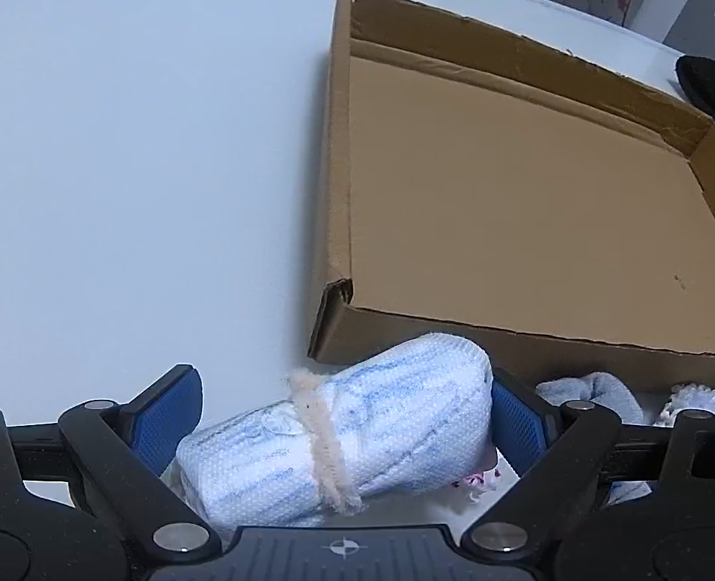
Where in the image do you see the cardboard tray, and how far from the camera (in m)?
(337, 168), 0.183 m

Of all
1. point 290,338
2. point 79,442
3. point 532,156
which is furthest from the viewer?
point 532,156

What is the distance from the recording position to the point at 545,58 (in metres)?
0.340

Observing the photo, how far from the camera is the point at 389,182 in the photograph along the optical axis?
28.1 centimetres

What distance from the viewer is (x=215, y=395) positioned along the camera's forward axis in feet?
0.647

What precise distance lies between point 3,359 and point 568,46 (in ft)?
1.730

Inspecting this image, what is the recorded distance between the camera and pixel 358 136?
0.967 feet

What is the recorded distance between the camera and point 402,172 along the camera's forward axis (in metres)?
0.288

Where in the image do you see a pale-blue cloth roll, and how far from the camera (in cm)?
(345, 447), 11.4 cm

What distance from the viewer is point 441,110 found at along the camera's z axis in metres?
0.330

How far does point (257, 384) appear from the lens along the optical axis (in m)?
0.205

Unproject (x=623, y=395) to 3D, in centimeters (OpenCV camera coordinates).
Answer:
(10.8, 4.4, 19.7)

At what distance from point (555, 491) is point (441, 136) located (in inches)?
10.76

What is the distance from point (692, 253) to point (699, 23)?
1.422m

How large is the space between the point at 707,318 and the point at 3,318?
38.4cm

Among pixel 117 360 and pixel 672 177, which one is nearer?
pixel 117 360

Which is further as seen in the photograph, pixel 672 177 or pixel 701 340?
pixel 672 177

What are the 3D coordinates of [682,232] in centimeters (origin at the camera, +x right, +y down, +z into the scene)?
(23.3, -3.8, 33.4)

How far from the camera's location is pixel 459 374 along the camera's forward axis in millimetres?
124
